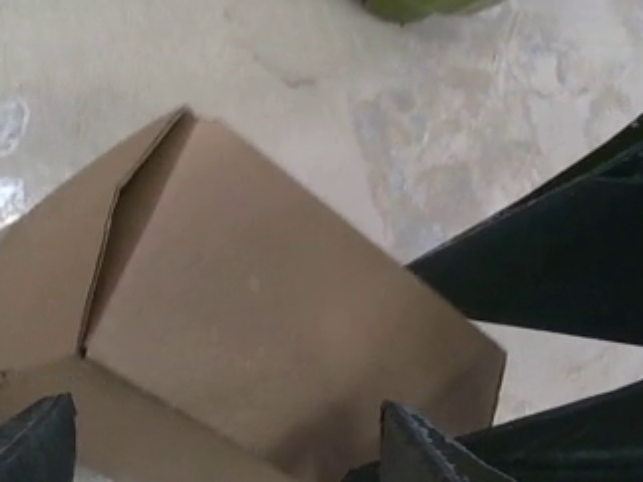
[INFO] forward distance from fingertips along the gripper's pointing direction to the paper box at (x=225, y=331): 0.02 m.
